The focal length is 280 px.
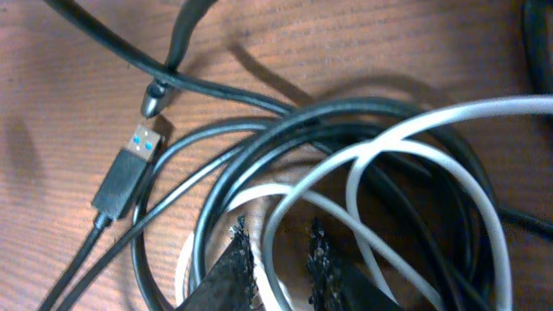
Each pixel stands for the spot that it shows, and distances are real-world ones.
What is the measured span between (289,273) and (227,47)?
9.2cm

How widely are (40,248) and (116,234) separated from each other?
0.064m

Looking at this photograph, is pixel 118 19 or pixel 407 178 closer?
pixel 407 178

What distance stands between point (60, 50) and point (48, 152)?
5.9 cm

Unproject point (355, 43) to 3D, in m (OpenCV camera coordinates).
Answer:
(0.028, -0.038, 0.096)

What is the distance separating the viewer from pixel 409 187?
8.8cm

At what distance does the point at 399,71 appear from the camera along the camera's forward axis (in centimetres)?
9.0

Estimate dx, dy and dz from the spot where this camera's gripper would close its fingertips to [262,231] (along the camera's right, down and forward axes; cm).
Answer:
(-0.4, -0.6, 1.1)

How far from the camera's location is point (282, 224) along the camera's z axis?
0.103 metres

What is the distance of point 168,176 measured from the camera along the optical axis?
0.410 ft

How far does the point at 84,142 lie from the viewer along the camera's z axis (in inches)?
5.83

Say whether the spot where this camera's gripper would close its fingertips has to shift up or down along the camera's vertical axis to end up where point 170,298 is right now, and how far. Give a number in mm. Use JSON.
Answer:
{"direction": "down", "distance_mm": 29}

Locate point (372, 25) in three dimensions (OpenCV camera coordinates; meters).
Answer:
(0.033, -0.043, 0.094)

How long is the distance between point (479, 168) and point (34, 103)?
22.3cm

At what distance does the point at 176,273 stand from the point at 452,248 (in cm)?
10.3

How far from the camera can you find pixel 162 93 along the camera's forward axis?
0.375 feet

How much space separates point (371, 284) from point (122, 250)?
0.399 ft

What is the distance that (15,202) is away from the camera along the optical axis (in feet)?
0.559

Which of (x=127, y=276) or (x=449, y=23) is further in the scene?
(x=127, y=276)

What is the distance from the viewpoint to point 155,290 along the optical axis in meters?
0.124

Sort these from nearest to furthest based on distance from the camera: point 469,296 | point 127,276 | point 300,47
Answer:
point 469,296, point 300,47, point 127,276

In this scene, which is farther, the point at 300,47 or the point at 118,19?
the point at 118,19

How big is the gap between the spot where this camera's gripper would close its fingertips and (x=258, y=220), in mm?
16

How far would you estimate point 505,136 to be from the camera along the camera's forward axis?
0.079m

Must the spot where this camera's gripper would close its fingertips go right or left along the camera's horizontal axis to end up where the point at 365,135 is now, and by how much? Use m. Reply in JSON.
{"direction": "right", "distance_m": 0.029}

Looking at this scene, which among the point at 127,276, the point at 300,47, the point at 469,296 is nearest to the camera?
the point at 469,296

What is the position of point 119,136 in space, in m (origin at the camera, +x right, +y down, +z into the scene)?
(-0.076, -0.009, 0.138)
